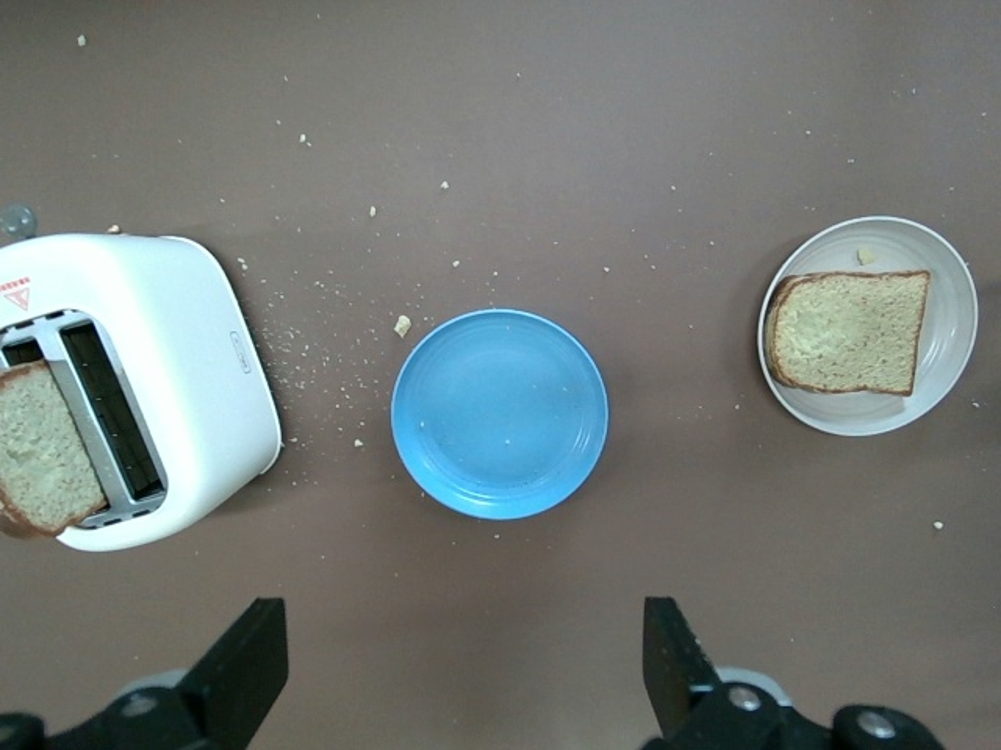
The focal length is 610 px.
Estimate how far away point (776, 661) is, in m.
0.62
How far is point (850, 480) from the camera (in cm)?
58.5
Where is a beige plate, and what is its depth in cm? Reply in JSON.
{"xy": [947, 314], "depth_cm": 54.2}
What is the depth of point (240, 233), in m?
0.55
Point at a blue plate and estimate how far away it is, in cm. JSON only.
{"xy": [498, 413], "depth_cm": 57.1}
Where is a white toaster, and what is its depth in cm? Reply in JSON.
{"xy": [190, 360], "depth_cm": 44.1}
